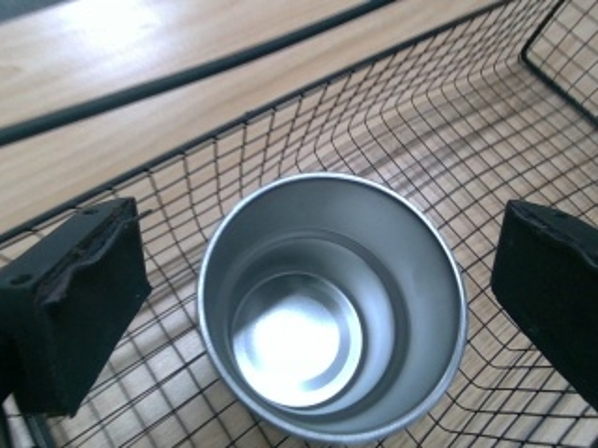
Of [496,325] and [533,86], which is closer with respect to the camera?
[496,325]

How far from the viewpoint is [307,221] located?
152 millimetres

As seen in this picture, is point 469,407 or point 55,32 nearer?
point 469,407

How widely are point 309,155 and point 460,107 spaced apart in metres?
0.111

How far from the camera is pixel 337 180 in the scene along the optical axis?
0.134 metres

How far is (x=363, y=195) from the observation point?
0.138 m

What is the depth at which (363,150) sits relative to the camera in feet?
0.805

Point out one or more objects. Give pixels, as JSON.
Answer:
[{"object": "metal cup", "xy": [331, 303]}]

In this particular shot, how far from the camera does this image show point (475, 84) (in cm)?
28.0

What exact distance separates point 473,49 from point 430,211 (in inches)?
5.66

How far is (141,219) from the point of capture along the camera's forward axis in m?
0.211

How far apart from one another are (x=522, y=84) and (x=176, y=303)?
0.888 feet

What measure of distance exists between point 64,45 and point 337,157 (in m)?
0.190

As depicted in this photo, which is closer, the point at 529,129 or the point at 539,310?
the point at 539,310

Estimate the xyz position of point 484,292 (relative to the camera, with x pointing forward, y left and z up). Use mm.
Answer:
(215, -98, -36)

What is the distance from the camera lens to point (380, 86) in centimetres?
27.1

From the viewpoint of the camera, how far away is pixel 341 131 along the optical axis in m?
0.250

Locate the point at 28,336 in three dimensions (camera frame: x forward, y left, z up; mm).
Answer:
(61, 42, -17)
